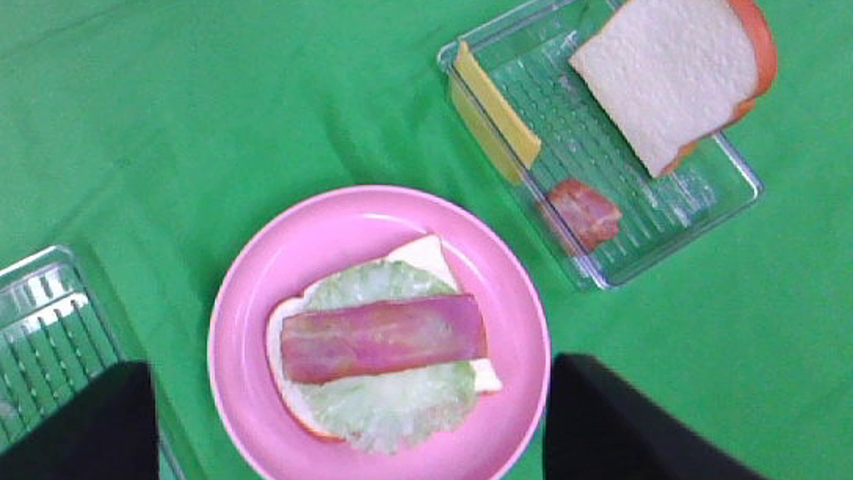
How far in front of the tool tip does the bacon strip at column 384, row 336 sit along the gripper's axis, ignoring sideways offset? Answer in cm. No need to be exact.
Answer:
31 cm.
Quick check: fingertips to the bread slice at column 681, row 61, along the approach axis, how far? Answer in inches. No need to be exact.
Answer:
15 in.
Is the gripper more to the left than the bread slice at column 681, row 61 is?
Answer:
Yes.
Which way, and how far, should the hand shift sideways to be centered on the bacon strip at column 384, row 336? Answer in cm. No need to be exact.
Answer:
3 cm to the right.
